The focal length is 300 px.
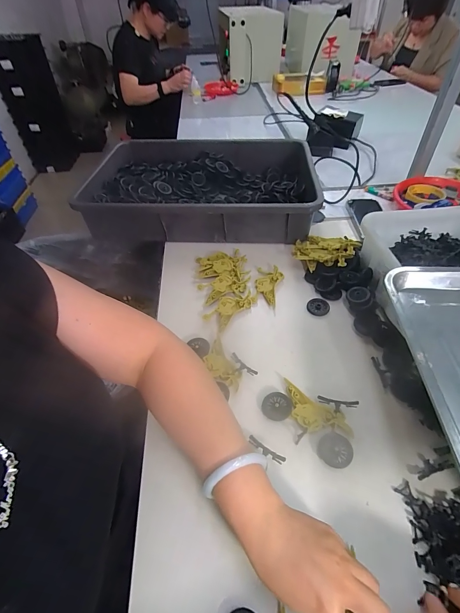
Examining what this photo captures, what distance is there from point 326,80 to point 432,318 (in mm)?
1582

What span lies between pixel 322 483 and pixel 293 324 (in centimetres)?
23.8

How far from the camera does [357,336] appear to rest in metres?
0.48

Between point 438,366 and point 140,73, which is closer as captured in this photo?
point 438,366

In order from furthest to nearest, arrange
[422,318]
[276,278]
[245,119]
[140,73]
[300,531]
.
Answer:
[140,73] → [245,119] → [276,278] → [422,318] → [300,531]

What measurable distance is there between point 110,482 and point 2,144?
2235 mm

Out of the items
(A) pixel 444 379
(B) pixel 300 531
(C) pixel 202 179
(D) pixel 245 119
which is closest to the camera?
(B) pixel 300 531

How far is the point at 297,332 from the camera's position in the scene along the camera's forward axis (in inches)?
19.38

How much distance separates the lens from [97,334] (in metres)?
0.29

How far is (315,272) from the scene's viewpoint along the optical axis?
56.2 cm

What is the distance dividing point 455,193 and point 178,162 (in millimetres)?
698

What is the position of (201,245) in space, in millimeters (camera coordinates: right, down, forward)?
(-63, -132, 653)

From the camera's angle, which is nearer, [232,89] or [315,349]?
[315,349]

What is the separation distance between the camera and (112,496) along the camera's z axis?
350 mm

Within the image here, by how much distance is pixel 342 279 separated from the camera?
0.54 metres

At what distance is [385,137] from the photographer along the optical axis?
3.734 feet

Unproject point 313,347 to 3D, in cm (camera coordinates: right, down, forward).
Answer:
(13.0, 6.3, 47.0)

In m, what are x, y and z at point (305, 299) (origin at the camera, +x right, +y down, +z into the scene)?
(0.134, -0.013, 0.538)

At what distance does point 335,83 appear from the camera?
149.8cm

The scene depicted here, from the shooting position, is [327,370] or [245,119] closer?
[327,370]

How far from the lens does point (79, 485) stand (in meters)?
0.35

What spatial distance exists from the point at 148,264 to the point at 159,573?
729 mm

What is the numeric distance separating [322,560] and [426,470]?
18.5cm
